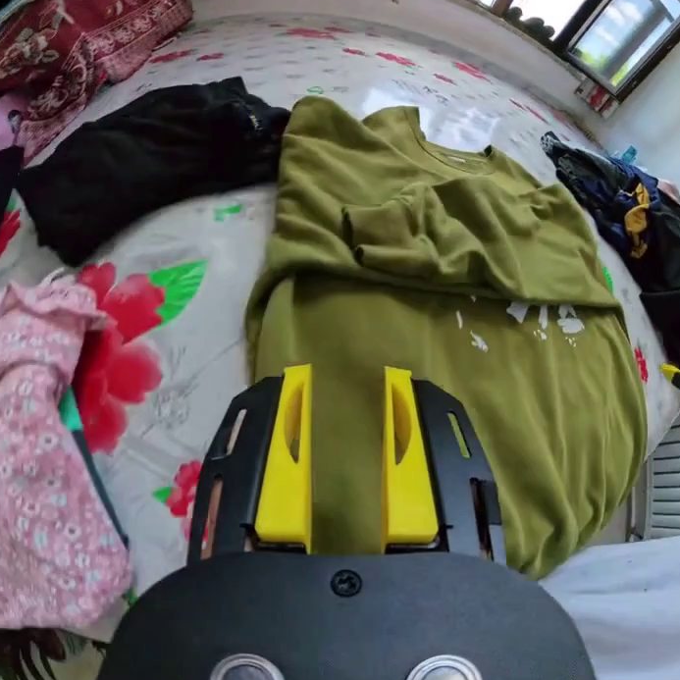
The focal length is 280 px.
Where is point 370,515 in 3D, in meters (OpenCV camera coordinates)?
(0.029, 0.173, 0.236)

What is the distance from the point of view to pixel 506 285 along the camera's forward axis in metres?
0.350

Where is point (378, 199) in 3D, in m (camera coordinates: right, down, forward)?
(0.055, -0.211, 0.385)

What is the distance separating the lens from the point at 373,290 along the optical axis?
1.102 feet

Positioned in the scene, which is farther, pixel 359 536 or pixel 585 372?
pixel 585 372

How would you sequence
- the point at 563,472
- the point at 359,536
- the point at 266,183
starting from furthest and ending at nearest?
1. the point at 266,183
2. the point at 563,472
3. the point at 359,536

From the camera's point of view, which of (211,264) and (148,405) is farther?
(211,264)

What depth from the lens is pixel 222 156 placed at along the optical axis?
0.352 m

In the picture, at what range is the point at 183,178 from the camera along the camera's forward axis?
1.104ft

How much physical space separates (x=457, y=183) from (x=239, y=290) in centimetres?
37.3

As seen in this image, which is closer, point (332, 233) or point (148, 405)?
point (148, 405)

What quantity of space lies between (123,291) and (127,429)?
0.173 metres

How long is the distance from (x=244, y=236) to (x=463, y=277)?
11.80 inches

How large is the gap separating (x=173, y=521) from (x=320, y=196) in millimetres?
421

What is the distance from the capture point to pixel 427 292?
35.8 centimetres

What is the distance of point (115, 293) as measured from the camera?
0.290 metres

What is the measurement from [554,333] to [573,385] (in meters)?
0.094

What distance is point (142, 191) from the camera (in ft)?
1.015

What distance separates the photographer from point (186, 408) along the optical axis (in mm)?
266

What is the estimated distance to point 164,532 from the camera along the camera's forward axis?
211 millimetres

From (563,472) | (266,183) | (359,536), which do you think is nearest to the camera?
(359,536)

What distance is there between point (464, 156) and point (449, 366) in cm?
53.8

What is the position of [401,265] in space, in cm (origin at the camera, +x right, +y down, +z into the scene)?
(7.5, -9.2, 32.7)
